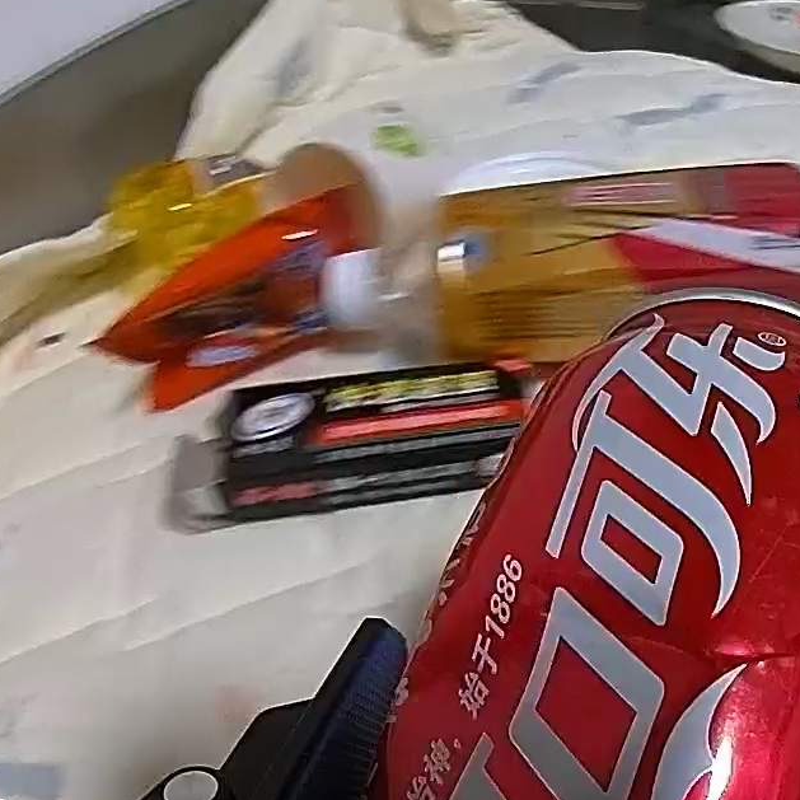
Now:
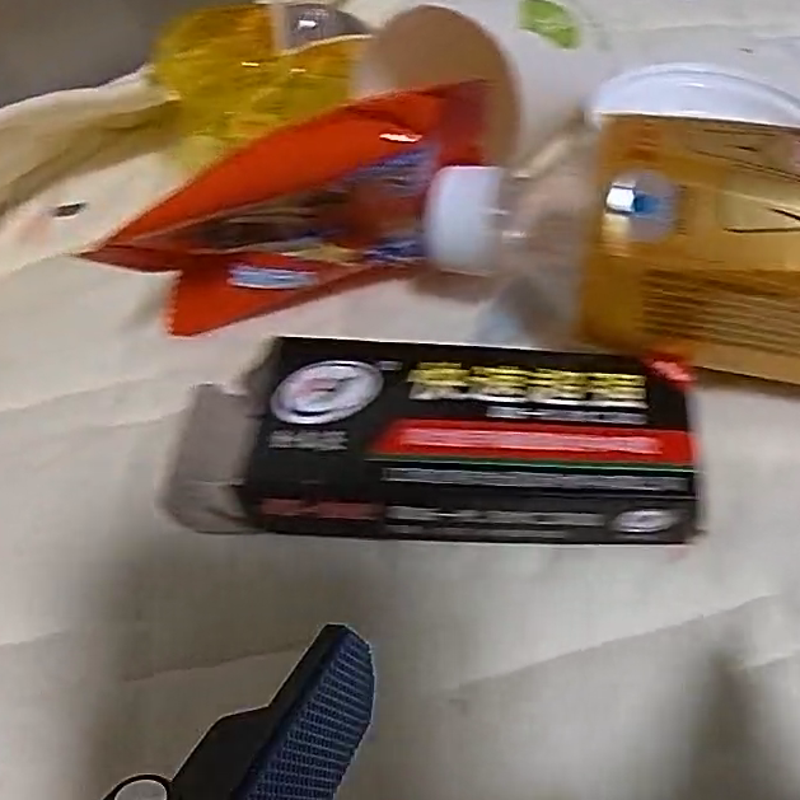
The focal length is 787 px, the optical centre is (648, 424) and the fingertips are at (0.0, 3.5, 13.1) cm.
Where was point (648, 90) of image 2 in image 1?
[480, 177]
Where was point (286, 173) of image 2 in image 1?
[219, 273]
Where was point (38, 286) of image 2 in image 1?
[36, 398]
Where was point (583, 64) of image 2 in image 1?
[432, 167]
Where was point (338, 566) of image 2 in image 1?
[296, 536]
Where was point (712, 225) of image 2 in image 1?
[518, 253]
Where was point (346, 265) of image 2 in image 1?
[276, 339]
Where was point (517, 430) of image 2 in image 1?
[406, 416]
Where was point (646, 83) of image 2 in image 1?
[481, 173]
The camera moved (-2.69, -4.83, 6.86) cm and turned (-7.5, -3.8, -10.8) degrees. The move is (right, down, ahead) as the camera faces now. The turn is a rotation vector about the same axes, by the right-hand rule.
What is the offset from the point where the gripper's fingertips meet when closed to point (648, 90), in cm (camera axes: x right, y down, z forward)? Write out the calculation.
In image 1: (480, 177)
Lens distortion: too large to triangulate
Depth ≈ 28.6 cm
Right of the camera ≈ 0.0 cm
Down from the camera ≈ -12.9 cm
From the fingertips = (right, down, depth) - fingertips = (0.0, -12.9, 28.6) - (0.0, 3.5, 13.1) = (0.0, -16.4, 15.5) cm
Between the fingers? no
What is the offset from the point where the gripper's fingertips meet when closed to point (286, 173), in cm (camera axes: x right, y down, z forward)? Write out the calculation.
In image 1: (219, 273)
Lens distortion: too large to triangulate
Depth ≈ 17.0 cm
Right of the camera ≈ -8.8 cm
Down from the camera ≈ -6.1 cm
From the fingertips = (right, down, depth) - fingertips = (-8.8, -6.1, 17.0) - (0.0, 3.5, 13.1) = (-8.8, -9.6, 3.9) cm
Between the fingers? no
